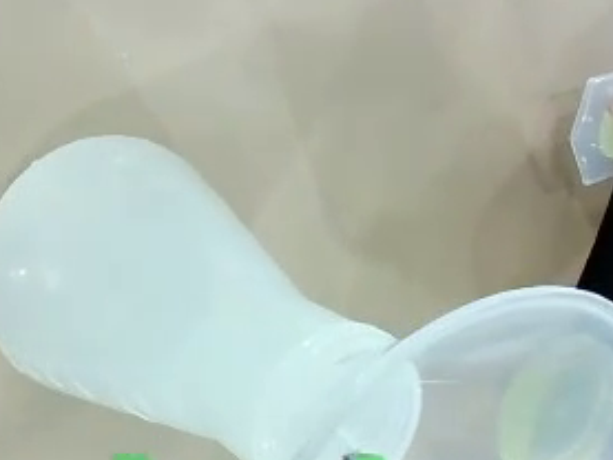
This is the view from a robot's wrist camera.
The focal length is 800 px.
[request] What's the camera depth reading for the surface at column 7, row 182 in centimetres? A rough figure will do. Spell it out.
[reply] twenty-nine centimetres
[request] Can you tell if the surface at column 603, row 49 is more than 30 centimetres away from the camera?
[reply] yes
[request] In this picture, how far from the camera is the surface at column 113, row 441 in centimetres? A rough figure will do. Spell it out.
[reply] thirty-four centimetres
